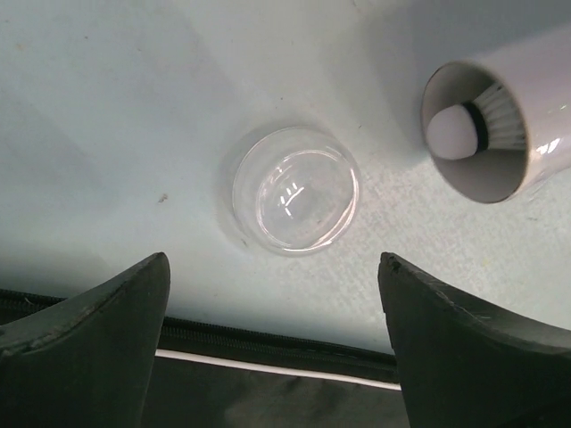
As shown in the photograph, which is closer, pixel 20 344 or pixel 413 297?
pixel 20 344

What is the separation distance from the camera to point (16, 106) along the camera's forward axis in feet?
0.471

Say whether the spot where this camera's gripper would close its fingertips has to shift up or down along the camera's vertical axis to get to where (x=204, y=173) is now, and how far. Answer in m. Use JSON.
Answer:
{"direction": "up", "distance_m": 0.037}

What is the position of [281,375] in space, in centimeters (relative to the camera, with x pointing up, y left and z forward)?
(-8.3, 0.2, 19.7)

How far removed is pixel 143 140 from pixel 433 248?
6.92 inches

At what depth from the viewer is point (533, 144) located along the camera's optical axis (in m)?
0.145

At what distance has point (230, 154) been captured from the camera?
6.94 inches

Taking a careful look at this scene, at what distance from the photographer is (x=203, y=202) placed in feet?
0.592

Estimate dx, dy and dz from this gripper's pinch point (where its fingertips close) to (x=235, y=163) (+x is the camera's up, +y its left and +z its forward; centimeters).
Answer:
(4.2, 1.9, 2.9)

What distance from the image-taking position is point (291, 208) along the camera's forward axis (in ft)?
0.641

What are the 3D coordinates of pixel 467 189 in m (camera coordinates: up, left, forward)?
(0.012, -0.088, 0.187)

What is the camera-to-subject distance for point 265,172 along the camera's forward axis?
7.27 inches

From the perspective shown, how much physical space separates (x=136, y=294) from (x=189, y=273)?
77 mm

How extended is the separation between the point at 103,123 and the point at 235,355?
12.0 centimetres

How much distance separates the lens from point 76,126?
0.500 feet

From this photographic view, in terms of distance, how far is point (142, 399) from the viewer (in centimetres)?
12.0

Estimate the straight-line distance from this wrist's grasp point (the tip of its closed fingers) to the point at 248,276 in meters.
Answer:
0.057

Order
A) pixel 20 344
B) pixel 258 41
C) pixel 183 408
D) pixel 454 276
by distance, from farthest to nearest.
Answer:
pixel 454 276 → pixel 183 408 → pixel 258 41 → pixel 20 344

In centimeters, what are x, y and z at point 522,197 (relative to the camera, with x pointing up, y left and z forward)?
(1.0, -15.0, 24.4)

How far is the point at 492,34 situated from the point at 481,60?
0.059 metres

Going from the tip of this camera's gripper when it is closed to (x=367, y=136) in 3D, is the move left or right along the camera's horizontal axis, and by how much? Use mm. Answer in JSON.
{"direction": "right", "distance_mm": 46}

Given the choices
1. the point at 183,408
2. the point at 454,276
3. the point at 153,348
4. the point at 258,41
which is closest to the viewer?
the point at 153,348

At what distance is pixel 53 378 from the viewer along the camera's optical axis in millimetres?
71

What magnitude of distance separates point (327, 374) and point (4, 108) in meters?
0.192

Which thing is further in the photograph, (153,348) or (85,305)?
(153,348)

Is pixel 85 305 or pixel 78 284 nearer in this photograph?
pixel 85 305

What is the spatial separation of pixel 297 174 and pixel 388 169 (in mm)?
52
